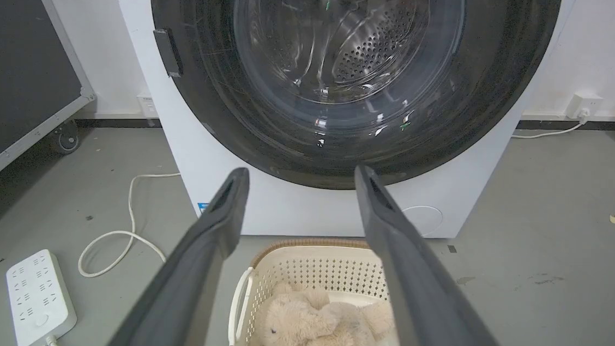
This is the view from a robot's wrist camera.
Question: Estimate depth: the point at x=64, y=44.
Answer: 87.1 cm

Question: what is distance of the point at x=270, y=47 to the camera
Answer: 39.6 cm

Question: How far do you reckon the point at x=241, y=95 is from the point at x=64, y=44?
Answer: 93.9 cm

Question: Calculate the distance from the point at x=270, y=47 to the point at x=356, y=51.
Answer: 13.3 cm

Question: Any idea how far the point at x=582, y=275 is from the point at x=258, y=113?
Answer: 79.8 cm

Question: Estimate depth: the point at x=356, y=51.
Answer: 40.5 cm

